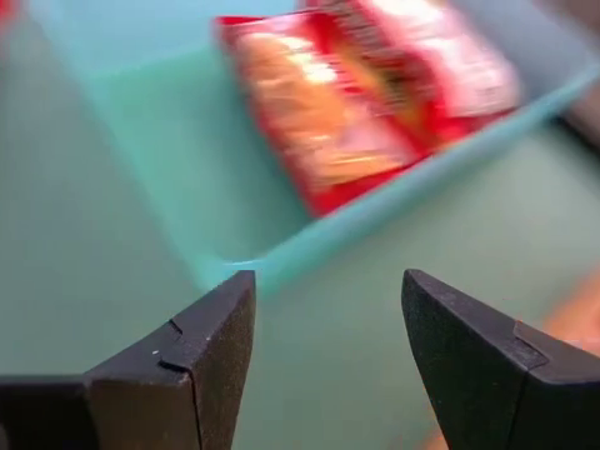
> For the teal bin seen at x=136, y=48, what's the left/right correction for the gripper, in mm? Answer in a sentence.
The sideways correction needed to align the end effector with the teal bin seen at x=136, y=48 is 117 mm to the left.
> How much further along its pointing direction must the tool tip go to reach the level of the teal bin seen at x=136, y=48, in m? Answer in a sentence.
The teal bin seen at x=136, y=48 lies ahead of the gripper tips, along the gripper axis, by 0.191 m.
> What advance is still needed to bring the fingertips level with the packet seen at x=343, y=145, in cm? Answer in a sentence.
Moving straight along its axis, the tool tip reaches the level of the packet seen at x=343, y=145 after 10.7 cm.
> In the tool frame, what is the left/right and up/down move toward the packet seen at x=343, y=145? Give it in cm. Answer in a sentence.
Move the gripper 1.0 cm to the right and 2.2 cm up.
